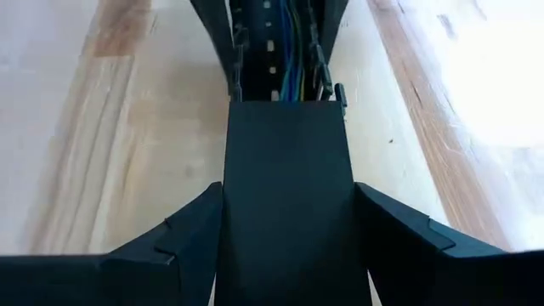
Q: How far apart are the fingertips and the flat black cover at (x=287, y=187)?
A: 1.6 cm
